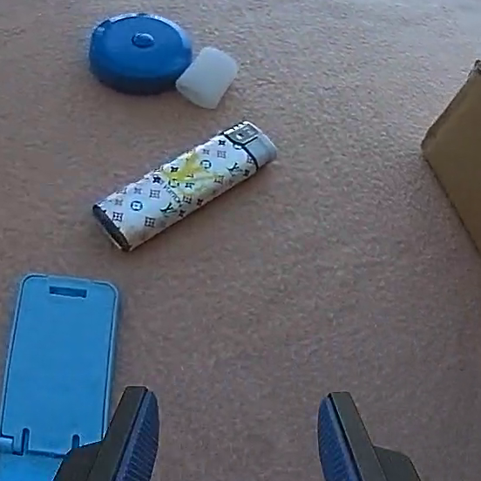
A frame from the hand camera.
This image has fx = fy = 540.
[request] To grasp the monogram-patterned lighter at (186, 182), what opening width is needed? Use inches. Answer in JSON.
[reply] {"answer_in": 0.9}
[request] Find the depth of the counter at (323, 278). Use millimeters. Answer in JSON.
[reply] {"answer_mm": 215}
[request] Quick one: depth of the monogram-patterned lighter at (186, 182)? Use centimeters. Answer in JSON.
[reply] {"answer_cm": 20.7}
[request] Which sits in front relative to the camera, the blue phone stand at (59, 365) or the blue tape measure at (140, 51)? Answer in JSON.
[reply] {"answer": "blue phone stand"}
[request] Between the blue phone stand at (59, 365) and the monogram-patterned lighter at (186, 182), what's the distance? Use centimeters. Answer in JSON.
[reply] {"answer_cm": 8.5}
